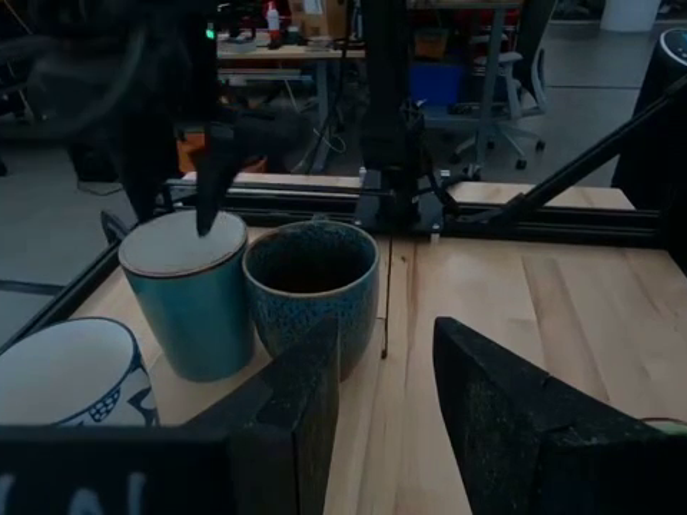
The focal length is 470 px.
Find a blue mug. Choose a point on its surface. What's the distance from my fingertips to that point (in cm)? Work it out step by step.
Where the fingertips would meet: at (394, 342), depth: about 11.0 cm
Blue mug: at (311, 262), depth: about 37.9 cm
Forward = object depth - fingertip depth = 37.9 - 11.0 = 26.9 cm
Right of the fingertips: about -4.3 cm
Down from the fingertips: about -1.8 cm
Total distance = sqrt(forward^2 + right^2 + down^2) = sqrt(26.9^2 + (-4.3)^2 + (-1.8)^2) = 27.3 cm
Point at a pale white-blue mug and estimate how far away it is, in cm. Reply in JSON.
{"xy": [66, 379], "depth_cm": 25.2}
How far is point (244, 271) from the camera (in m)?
0.322
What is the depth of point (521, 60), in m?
2.953
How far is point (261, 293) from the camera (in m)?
0.310
